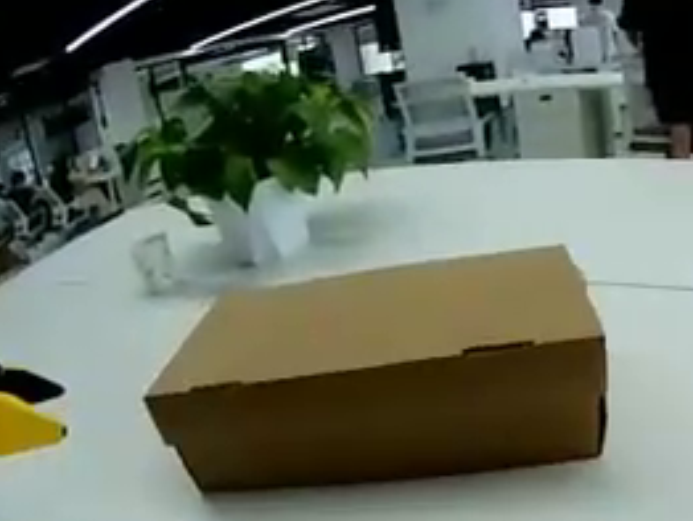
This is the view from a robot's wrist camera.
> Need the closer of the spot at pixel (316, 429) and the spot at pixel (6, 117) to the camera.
the spot at pixel (316, 429)
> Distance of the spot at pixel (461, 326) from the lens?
33.1 centimeters
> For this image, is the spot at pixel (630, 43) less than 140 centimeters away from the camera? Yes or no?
no
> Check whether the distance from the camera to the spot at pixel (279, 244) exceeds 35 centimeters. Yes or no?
yes
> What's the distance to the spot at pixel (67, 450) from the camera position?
49.1 centimeters
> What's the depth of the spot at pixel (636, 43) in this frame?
247.2 centimeters
